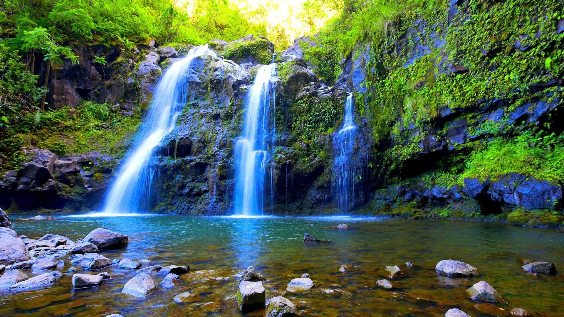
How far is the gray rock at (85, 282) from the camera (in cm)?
308.4
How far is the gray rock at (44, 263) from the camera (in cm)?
393.4
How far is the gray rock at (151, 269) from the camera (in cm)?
370.1
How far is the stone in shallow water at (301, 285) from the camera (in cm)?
306.3
